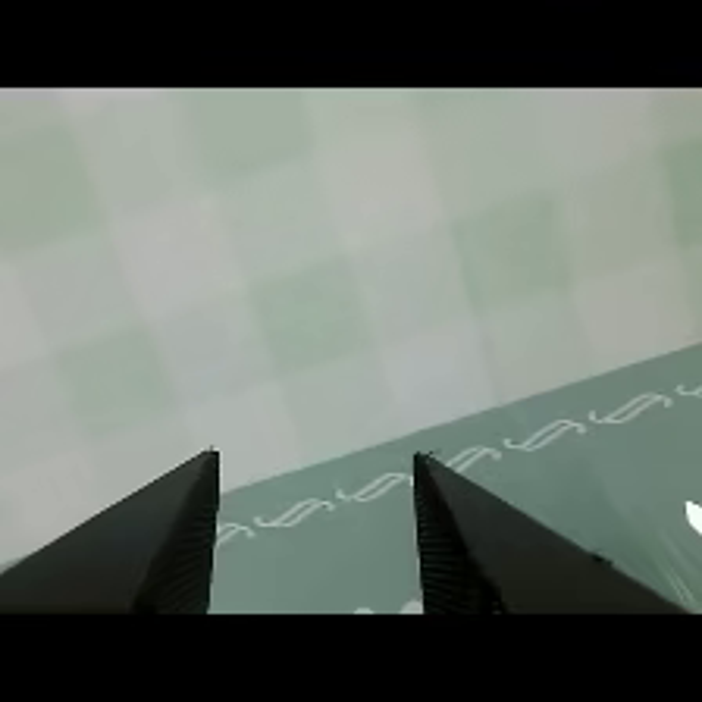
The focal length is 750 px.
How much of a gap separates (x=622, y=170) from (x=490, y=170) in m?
0.047

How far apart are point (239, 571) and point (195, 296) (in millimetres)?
118

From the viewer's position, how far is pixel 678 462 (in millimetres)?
303

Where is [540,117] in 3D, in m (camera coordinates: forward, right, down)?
(0.263, 0.074, -0.086)

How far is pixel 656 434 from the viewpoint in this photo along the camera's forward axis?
0.299 metres

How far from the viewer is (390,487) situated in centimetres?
30.4

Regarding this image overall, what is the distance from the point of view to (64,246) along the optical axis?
0.899ft

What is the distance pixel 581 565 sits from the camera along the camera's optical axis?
0.252 ft

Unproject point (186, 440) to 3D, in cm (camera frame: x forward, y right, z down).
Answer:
(29.7, -5.5, 3.0)

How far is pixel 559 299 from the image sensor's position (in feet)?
0.925

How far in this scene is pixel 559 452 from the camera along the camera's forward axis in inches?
11.83

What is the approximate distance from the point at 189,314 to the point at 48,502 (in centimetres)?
9.9

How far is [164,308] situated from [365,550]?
0.128 m

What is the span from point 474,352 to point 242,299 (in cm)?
9.0

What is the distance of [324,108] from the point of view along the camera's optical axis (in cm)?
26.1

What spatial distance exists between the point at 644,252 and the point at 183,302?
17.1 centimetres

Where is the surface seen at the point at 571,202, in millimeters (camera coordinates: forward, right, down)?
(271, 88, -58)

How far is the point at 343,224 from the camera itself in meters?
0.273
